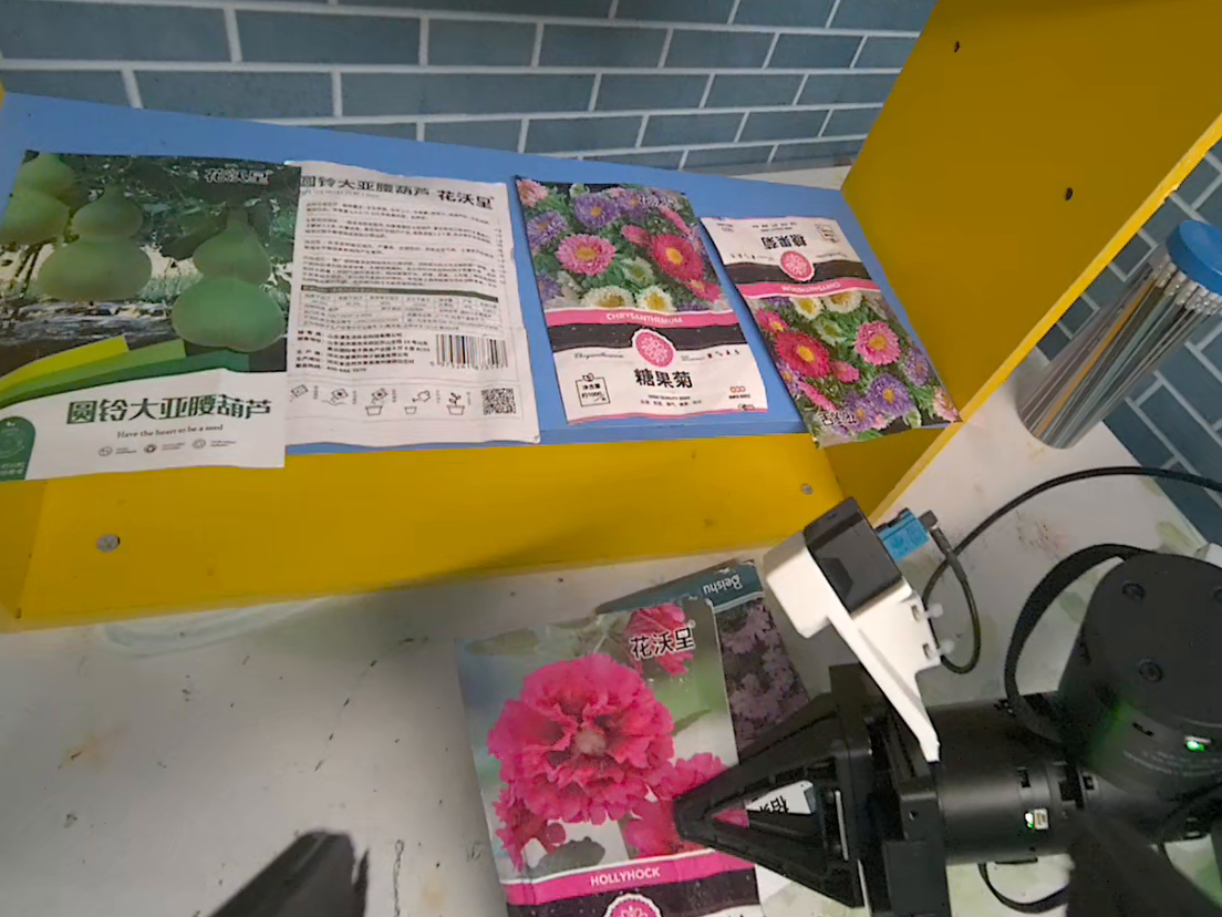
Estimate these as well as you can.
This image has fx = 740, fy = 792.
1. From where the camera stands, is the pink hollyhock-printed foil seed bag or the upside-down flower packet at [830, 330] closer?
The pink hollyhock-printed foil seed bag.
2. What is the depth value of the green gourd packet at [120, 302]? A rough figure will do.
Approx. 12 inches.
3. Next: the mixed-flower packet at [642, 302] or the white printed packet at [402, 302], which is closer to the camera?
The white printed packet.
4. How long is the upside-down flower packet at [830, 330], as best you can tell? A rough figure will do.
Approx. 7 inches.
